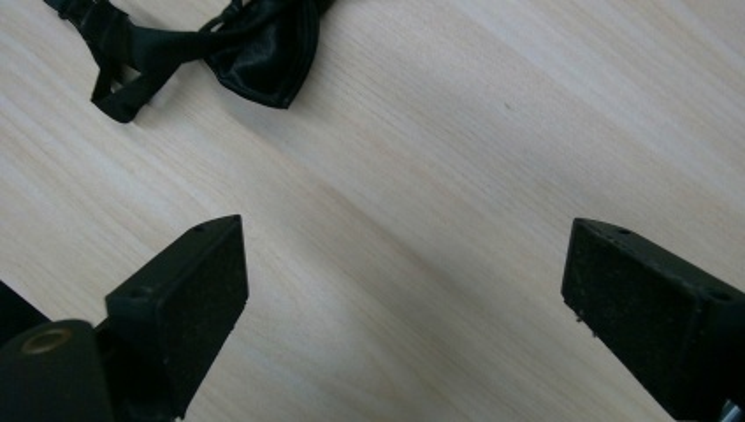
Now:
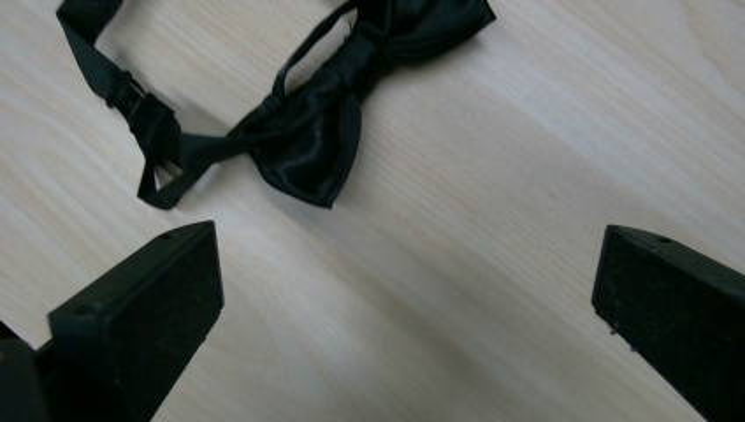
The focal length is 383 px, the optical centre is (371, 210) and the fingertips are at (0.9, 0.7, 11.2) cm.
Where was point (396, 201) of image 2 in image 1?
[356, 112]
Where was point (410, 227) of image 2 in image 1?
[369, 138]
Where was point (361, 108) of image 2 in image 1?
[320, 19]
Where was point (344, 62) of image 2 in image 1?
out of view
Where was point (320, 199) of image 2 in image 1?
[275, 99]
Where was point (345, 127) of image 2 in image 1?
[302, 31]
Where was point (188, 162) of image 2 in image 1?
[144, 61]
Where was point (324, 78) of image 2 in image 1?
out of view
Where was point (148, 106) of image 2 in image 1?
[101, 9]
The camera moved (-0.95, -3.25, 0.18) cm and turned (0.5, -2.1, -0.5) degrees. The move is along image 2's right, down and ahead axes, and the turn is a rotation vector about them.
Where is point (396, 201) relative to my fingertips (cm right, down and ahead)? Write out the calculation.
Same point in image 1: (356, 112)
Lens distortion: small
Corrected for the turn = (356, 112) rotated by (-0.5, 2.1, 0.5) degrees = (371, 116)
Disparity in y = 116 − 201 = -85 px
Pixels from centre = 116 − 210 = -94 px
Depth = (focal length × move down − pixels from centre × move ahead) ÷ disparity = (383 × (-3.25) − (-94) × 0.18) ÷ (-85) = (-1244.75 − (-16.92)) ÷ (-85) = -1227.83 ÷ (-85) = 14.4 cm
Right of the camera = (x − centre x) × depth ÷ focal length = (396 − 371) × 14.4 ÷ 383 = 0.9 cm
Down from the camera = (y − centre y) × depth ÷ focal length = (201 − 210) × 14.4 ÷ 383 = -0.3 cm
From the fingertips = (right, down, depth) − fingertips = (0.9, -0.3, 14.4) − (0.9, 0.7, 11.2) = (0.0, -1.0, 3.2) cm
Between the fingers? no
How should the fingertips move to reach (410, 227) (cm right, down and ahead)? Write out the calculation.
Same point in image 1: (369, 138)
Lens distortion: small
Corrected for the turn = (369, 138) rotated by (-0.5, 2.1, 0.5) degrees = (384, 141)
Disparity in y = 141 − 227 = -86 px
Pixels from centre = 141 − 210 = -69 px
Depth = (focal length × move down − pixels from centre × move ahead) ÷ disparity = (383 × (-3.25) − (-69) × 0.18) ÷ (-86) = (-1244.75 − (-12.42)) ÷ (-86) = -1232.33 ÷ (-86) = 14.3 cm
Right of the camera = (x − centre x) × depth ÷ focal length = (410 − 371) × 14.3 ÷ 383 = 1.5 cm
Down from the camera = (y − centre y) × depth ÷ focal length = (227 − 210) × 14.3 ÷ 383 = 0.6 cm
From the fingertips = (right, down, depth) − fingertips = (1.5, 0.6, 14.3) − (0.9, 0.7, 11.2) = (0.6, -0.1, 3.1) cm
Between the fingers? no
